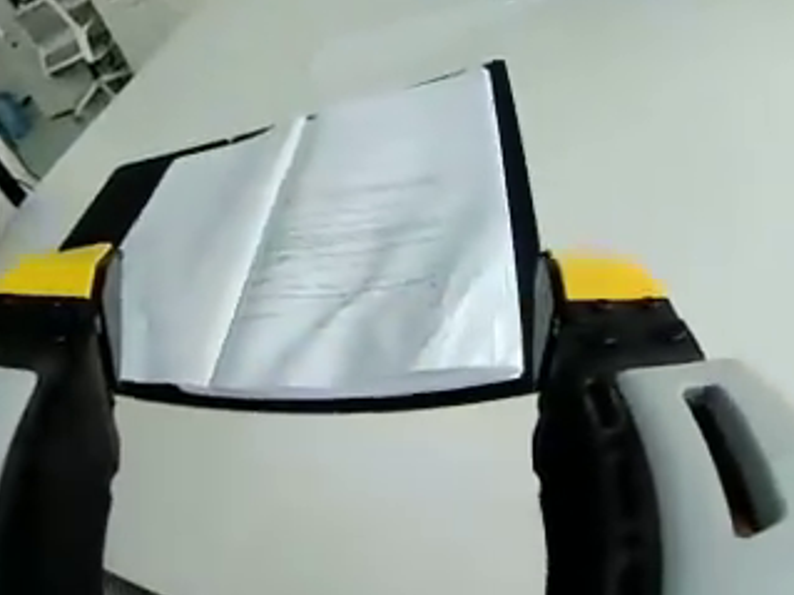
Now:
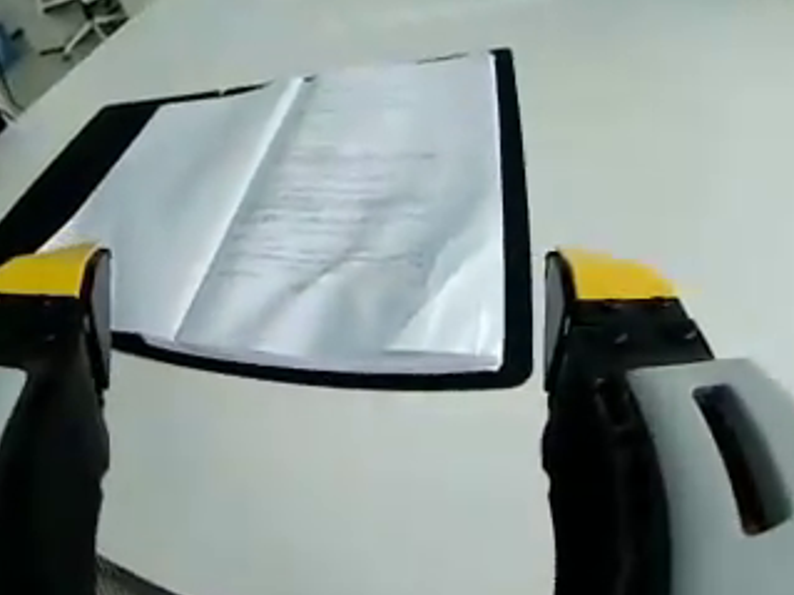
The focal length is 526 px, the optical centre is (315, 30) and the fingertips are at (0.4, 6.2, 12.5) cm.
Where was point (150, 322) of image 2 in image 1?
[184, 371]
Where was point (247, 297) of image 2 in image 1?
[273, 337]
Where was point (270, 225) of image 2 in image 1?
[288, 265]
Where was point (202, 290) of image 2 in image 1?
[231, 335]
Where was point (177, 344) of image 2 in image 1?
[212, 389]
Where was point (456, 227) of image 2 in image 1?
[466, 245]
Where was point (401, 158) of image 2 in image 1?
[408, 183]
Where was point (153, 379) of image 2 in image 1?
[190, 423]
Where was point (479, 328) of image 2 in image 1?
[495, 340]
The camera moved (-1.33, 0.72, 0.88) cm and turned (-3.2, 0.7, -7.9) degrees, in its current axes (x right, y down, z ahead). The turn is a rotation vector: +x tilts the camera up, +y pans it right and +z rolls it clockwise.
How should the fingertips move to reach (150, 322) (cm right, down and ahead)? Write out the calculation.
Same point in image 1: (184, 371)
Lens distortion: too large to triangulate
Depth ~ 28.4 cm
Right of the camera ~ -10.4 cm
Down from the camera ~ 18.5 cm
Offset = (right, down, depth) - fingertips = (-10.4, 18.5, 28.4) - (0.4, 6.2, 12.5) = (-10.8, 12.3, 15.9) cm
Between the fingers? no
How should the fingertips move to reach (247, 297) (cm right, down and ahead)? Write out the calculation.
Same point in image 1: (273, 337)
Lens distortion: too large to triangulate
Depth ~ 28.3 cm
Right of the camera ~ -4.0 cm
Down from the camera ~ 15.9 cm
Offset = (right, down, depth) - fingertips = (-4.0, 15.9, 28.3) - (0.4, 6.2, 12.5) = (-4.4, 9.7, 15.8) cm
Between the fingers? no
